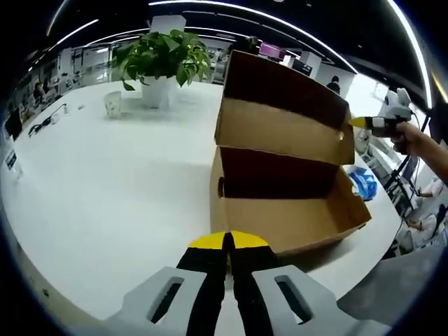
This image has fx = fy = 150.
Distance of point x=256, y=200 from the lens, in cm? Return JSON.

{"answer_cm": 25.2}

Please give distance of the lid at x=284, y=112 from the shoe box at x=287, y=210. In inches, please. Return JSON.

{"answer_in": 7.3}

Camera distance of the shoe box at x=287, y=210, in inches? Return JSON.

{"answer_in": 9.8}

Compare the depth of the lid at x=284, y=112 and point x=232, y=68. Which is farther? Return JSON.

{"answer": "lid at x=284, y=112"}

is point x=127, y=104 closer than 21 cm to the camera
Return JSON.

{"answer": false}

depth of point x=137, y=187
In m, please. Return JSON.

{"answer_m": 0.226}

